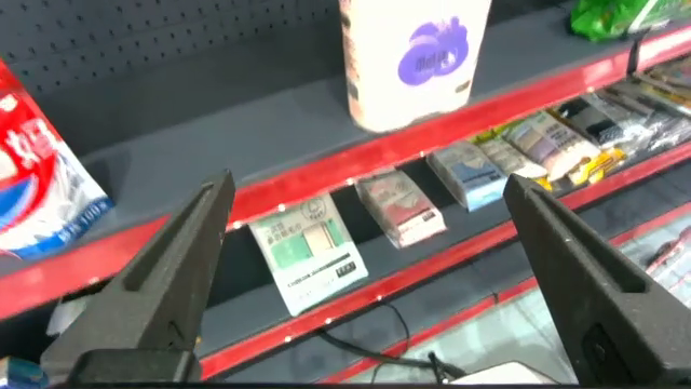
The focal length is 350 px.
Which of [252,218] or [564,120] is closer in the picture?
[252,218]

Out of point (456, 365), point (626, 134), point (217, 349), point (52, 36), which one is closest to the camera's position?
point (52, 36)

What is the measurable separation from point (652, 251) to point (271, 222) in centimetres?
134.3

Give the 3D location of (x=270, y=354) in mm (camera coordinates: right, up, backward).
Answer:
(-213, -422, -978)

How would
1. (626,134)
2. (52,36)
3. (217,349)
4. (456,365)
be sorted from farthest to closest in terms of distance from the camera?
(456,365), (626,134), (217,349), (52,36)

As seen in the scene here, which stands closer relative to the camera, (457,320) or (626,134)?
(626,134)

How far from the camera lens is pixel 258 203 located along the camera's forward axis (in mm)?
393

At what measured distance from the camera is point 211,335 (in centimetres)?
66.6

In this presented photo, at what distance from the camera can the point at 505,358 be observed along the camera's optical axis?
1.066m

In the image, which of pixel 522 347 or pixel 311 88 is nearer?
pixel 311 88

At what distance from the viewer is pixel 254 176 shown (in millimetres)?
384

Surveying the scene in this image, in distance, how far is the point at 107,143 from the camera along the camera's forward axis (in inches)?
17.23

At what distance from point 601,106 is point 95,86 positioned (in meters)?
1.122

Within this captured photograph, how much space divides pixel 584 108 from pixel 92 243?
3.583 feet

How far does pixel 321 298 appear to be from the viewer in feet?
2.248

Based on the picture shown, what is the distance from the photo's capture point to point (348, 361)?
978mm

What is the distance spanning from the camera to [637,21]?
0.496 metres

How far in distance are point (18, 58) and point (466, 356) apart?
3.918 ft

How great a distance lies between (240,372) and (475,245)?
0.702 m

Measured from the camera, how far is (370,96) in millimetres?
384

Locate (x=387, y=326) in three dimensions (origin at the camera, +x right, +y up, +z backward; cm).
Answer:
(11.7, -36.5, -104.0)

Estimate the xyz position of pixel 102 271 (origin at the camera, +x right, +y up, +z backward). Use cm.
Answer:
(-25.2, -7.1, -36.0)

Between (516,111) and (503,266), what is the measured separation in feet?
2.675
